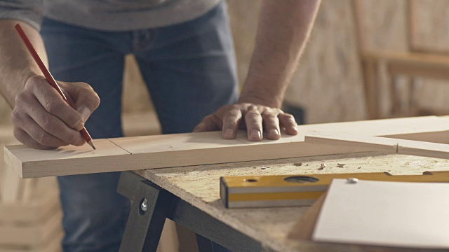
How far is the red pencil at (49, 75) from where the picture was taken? approximately 1.19 m
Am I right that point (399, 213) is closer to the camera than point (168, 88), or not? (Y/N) Y
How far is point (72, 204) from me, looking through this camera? approximately 1.53 m
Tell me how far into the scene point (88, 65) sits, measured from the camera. approximately 1.56 m
